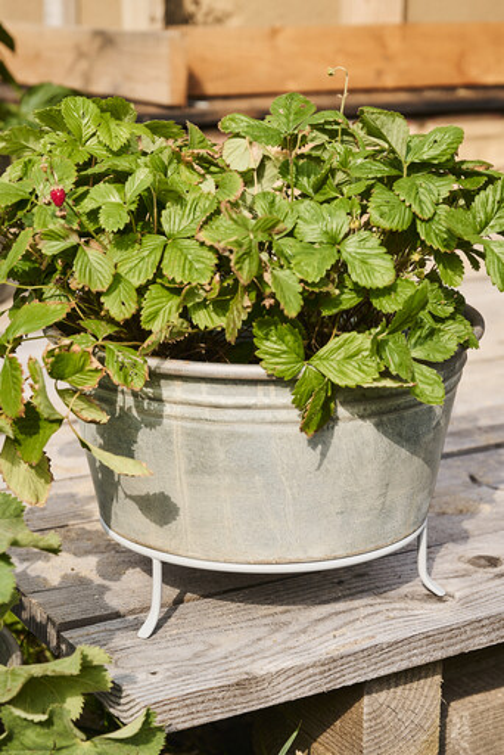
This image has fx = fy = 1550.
> I want to know how far the foreground green leaf at pixel (347, 360) is from the curved metal leg at pixel (154, 600). Round it.
Best guess: 1 foot.
> Give me the direct distance from the galvanized metal planter at pixel (267, 465) to the point at (400, 162). Round it.
It comes to 1 foot.
> Depth estimate for the white metal stand, please. Round it.
Looks like 4 feet.
> What is the distance between the camera and the curved metal leg at pixel (154, 600)? Round it.
The depth is 4 feet.
